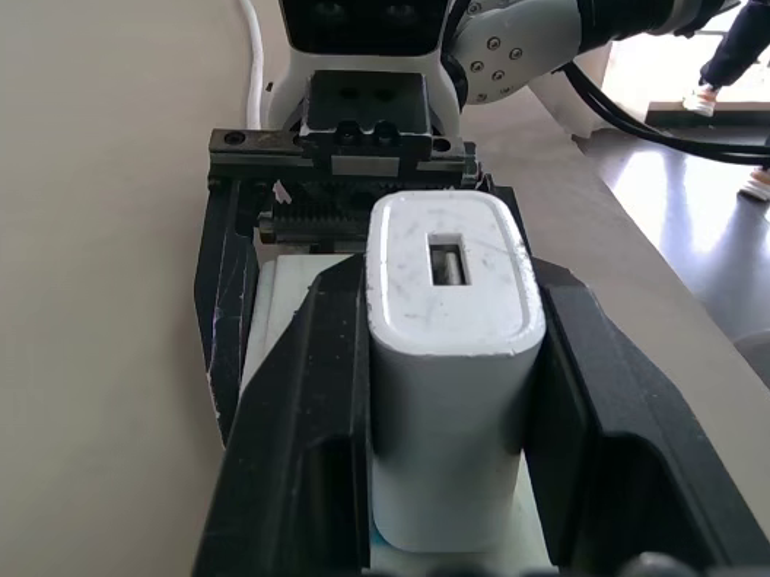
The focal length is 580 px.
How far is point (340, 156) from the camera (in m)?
0.153
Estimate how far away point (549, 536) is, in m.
0.071
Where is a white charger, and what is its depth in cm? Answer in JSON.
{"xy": [452, 359], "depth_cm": 6.7}
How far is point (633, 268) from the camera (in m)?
0.213
